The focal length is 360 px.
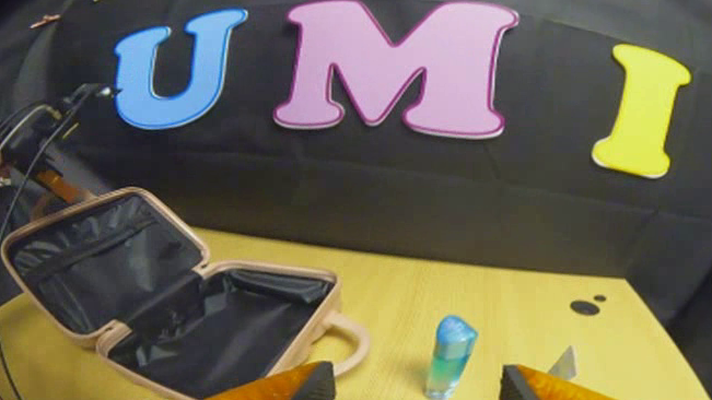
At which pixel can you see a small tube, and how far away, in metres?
(564, 364), 0.251 metres

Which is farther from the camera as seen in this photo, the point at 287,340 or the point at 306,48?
the point at 306,48

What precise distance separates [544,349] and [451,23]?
0.569 m

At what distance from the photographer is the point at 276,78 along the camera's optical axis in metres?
0.566

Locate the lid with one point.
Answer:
(105, 261)

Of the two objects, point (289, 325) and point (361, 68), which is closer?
point (289, 325)

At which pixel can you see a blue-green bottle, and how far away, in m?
(451, 356), 0.279 m

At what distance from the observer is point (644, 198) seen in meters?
0.465

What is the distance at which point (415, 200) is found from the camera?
1.947ft

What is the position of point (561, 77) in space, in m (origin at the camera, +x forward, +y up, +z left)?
(0.449, 0.233, -0.309)

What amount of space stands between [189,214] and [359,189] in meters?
0.408

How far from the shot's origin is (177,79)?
578 millimetres

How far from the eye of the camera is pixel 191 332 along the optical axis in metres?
0.420

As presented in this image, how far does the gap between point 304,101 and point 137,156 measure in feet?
1.291

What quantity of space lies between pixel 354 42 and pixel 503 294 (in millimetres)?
538

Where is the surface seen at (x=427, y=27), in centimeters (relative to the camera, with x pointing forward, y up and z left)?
(48.1, 31.2, -9.7)

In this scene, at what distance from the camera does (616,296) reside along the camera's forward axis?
0.495 metres

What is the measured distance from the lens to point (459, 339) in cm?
27.2

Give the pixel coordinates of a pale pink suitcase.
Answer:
(173,303)

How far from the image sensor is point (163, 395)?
286 mm

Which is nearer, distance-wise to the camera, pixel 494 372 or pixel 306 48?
pixel 494 372
